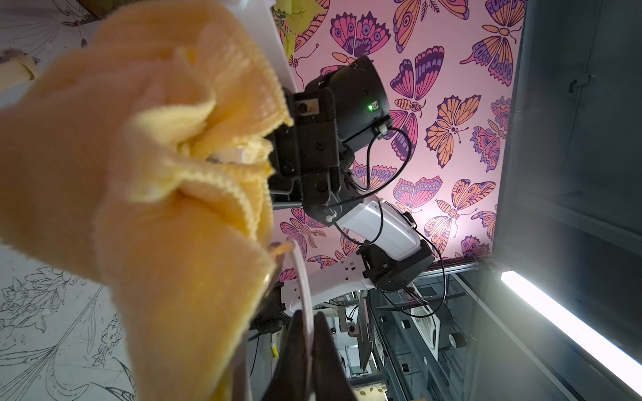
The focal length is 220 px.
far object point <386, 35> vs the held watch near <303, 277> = point <386, 35>
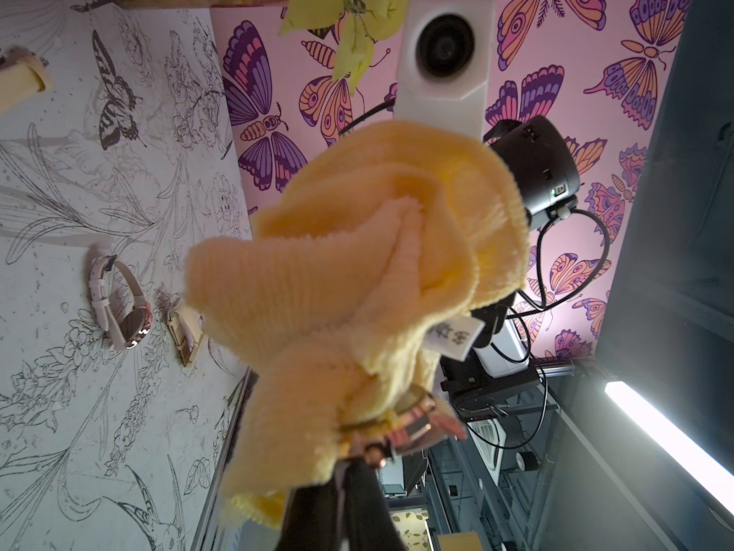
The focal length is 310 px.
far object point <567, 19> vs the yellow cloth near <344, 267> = point <567, 19>
